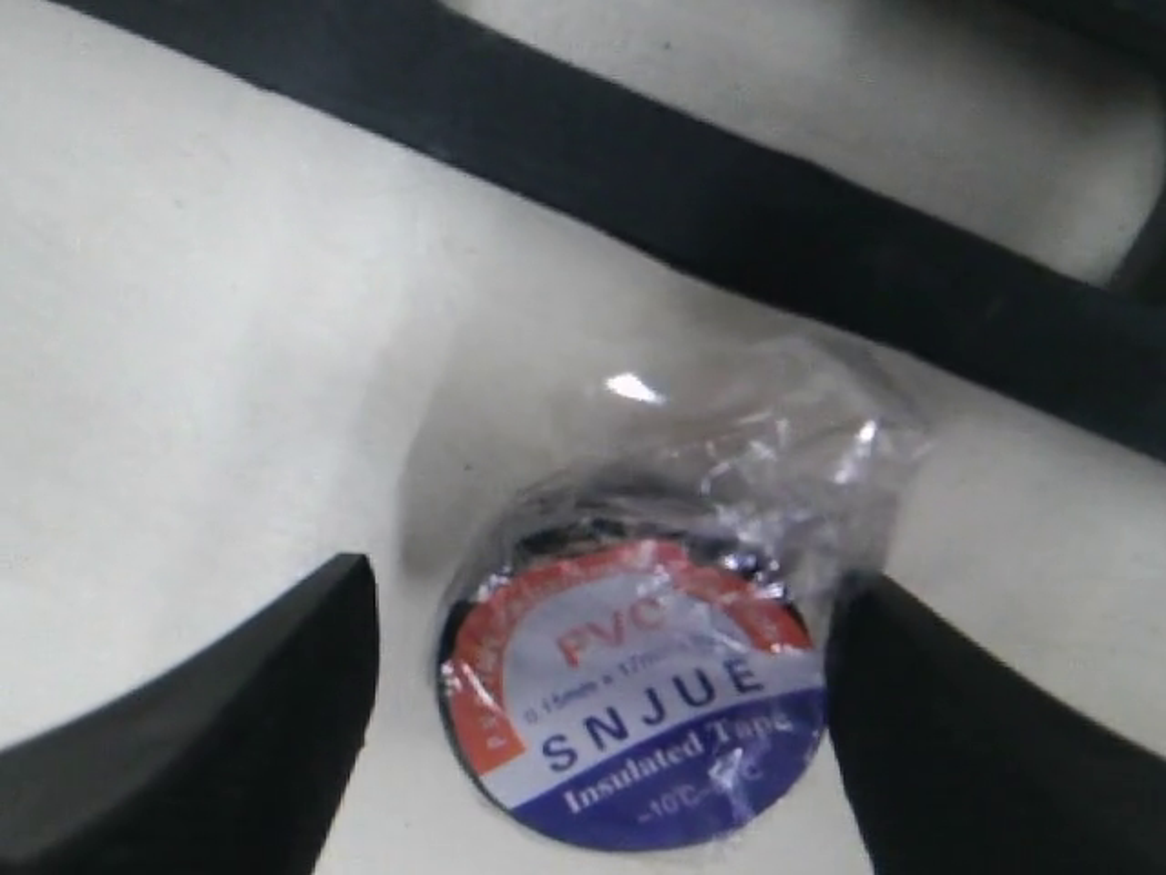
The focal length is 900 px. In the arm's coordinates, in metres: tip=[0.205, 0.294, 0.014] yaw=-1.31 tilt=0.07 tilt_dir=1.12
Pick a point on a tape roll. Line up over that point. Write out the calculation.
Tape roll: pixel (638, 700)
Going straight down, the gripper lands at: (592, 656)
Gap right in the image ~ 0.006 m
Gap up in the image ~ -0.007 m
Image right, in the arm's axes = (cos(yaw), sin(yaw)) = (cos(-1.31), sin(-1.31)) = (0.258, -0.966)
Image up, in the arm's axes = (-sin(yaw), cos(yaw)) = (0.966, 0.258)
Move = gap right * image right + gap up * image up = 0.006 * (0.258, -0.966) + (-0.007) * (0.966, 0.258) = (-0.005, -0.008) m
New position = tip + move = (0.205, 0.294) + (-0.005, -0.008) = (0.200, 0.286) m
Distance to move = sqrt((-0.005)**2 + (-0.008)**2) = 0.009 m
Already lined up (within 0.02 m)? 0.009 < 0.02, so yes
